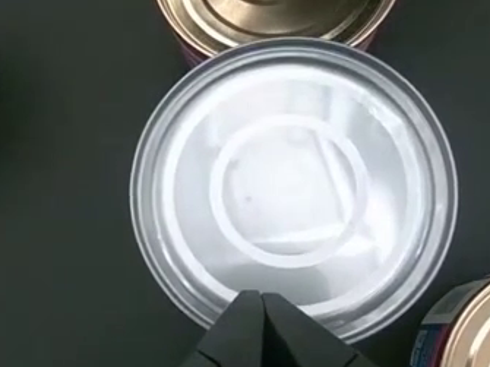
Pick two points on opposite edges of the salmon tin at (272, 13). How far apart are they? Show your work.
Actual size ≈ 7.4 cm
Edge pixels: (164, 13), (386, 13)
Apparent size = 386 - 164 = 222 px
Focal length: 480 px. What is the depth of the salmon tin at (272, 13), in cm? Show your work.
Depth = focal length * actual size / apparent size = 480 * 7.4 / 222 = 16.0 cm
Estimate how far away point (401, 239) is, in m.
0.115
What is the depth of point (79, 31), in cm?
21.1
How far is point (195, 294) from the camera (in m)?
0.115
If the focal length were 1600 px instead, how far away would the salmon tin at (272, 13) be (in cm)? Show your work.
Depth = focal length * actual size / apparent size = 1600 * 7.4 / 222 = 53.3 cm
